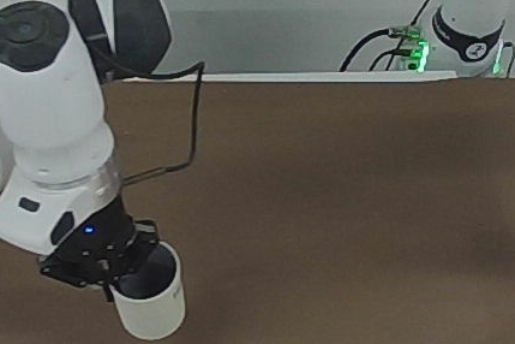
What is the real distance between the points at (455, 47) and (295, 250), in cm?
53.4
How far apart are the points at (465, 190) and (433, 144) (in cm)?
10.0
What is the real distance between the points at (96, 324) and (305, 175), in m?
0.390
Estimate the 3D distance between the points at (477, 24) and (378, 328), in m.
0.603
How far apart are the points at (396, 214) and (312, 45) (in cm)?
102.7
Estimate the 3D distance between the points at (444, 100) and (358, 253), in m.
0.349
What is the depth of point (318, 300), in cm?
100.3
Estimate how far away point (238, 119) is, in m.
1.201
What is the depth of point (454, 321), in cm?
98.9
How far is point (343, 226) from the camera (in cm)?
107.8
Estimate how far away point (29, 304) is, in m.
0.991
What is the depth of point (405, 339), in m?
0.970
